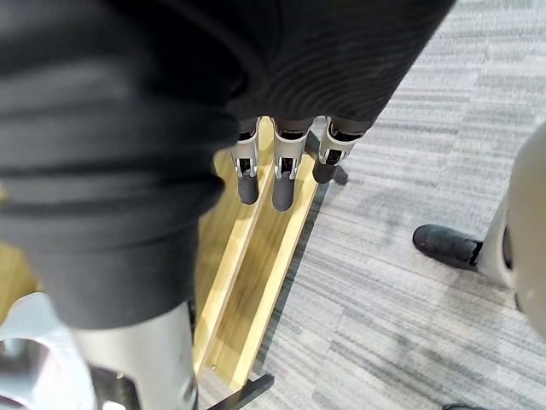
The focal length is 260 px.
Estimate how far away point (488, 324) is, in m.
0.444
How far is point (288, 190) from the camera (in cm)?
17.3
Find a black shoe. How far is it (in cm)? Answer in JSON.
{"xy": [450, 247], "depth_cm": 46.3}
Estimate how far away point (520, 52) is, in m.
0.469
